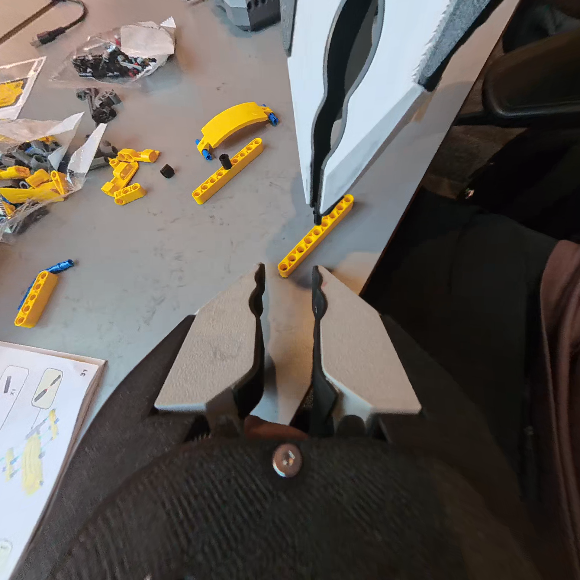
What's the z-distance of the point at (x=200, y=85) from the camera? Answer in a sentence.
Its depth is about 243 mm.
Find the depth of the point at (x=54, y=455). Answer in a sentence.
That's 134 mm.
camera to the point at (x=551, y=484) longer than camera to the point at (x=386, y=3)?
Yes.
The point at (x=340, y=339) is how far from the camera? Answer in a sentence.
It's about 83 mm away.
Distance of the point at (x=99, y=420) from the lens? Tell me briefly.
Maybe 60 mm.
